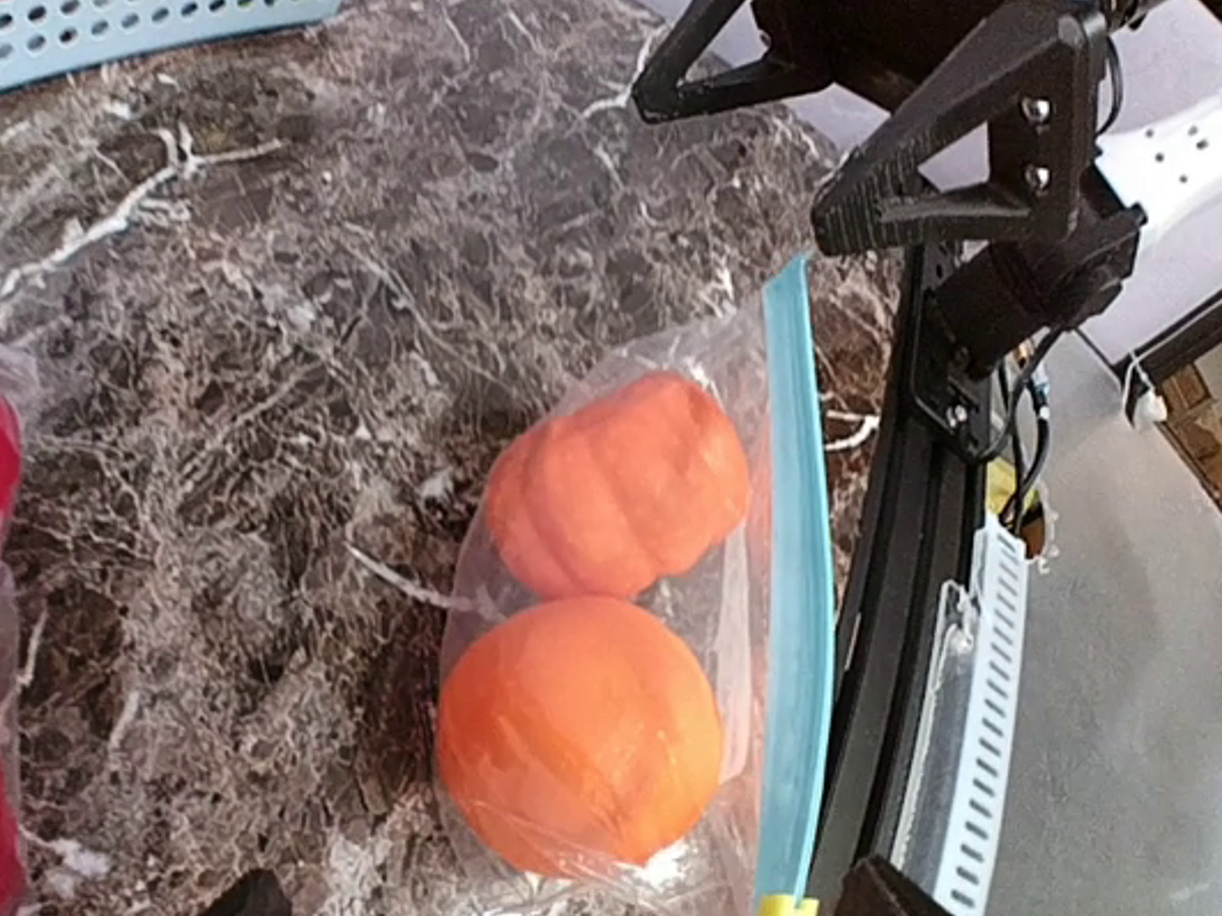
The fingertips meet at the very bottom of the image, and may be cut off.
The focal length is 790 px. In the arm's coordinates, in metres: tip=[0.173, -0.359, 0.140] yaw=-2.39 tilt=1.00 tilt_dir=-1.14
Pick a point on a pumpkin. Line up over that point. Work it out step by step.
Pumpkin: pixel (578, 719)
Spot straight below the gripper: (360, 897)
Offset right in the image ≈ 0.033 m
Offset up in the image ≈ 0.042 m
Image right, in the arm's axes = (cos(yaw), sin(yaw)) = (cos(-2.39), sin(-2.39)) = (-0.731, -0.683)
Image up, in the arm's axes = (-sin(yaw), cos(yaw)) = (0.683, -0.731)
Move = offset right × image right + offset up × image up = 0.033 × (-0.731, -0.683) + 0.042 × (0.683, -0.731) = (0.005, -0.053) m
New position = tip + move = (0.173, -0.359) + (0.005, -0.053) = (0.178, -0.412) m
Length of the move = √(0.005² + (-0.053)²) = 0.053 m
Lined up before moving (within 0.02 m)? 0.053 ≥ 0.02, so no
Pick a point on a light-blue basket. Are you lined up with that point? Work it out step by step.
Light-blue basket: pixel (31, 8)
Spot straight below the gripper: (360, 897)
Offset right in the image ≈ -0.188 m
Offset up in the image ≈ 0.277 m
Image right, in the arm's axes = (cos(yaw), sin(yaw)) = (cos(-2.39), sin(-2.39)) = (-0.731, -0.683)
Image up, in the arm's axes = (-sin(yaw), cos(yaw)) = (0.683, -0.731)
Move = offset right × image right + offset up × image up = -0.188 × (-0.731, -0.683) + 0.277 × (0.683, -0.731) = (0.327, -0.074) m
New position = tip + move = (0.173, -0.359) + (0.327, -0.074) = (0.500, -0.433) m
Length of the move = √(0.327² + (-0.074)²) = 0.335 m
Lined up (within 0.02 m)? 0.335 ≥ 0.02, so no
